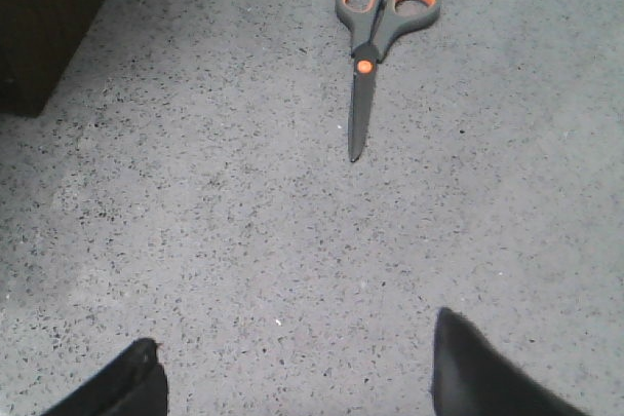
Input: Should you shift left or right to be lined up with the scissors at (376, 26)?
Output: right
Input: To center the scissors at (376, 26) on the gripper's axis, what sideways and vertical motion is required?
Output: right: 5.7 centimetres and up: 8.2 centimetres
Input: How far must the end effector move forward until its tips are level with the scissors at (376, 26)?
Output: 30.8 centimetres
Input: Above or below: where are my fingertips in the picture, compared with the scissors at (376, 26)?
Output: below
